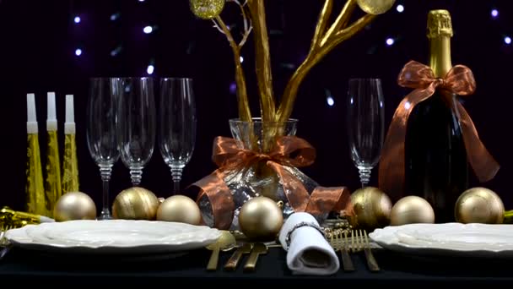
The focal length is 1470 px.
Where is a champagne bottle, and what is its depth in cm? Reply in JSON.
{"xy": [437, 133], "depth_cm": 214.5}
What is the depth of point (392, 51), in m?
2.61
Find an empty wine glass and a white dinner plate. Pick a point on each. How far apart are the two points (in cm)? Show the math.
Empty wine glass: pixel (103, 132), depth ~ 211.9 cm
White dinner plate: pixel (114, 237), depth ~ 193.6 cm
Gap in the image plane ~ 14.4 cm
Depth gap = 211.9 - 193.6 = 18.3 cm
Total distance = sqrt(gap in the image plane**2 + depth gap**2) = sqrt(14.4**2 + 18.3**2) = 23.3 cm
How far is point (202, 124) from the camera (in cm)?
264.9
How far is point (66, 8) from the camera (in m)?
2.65
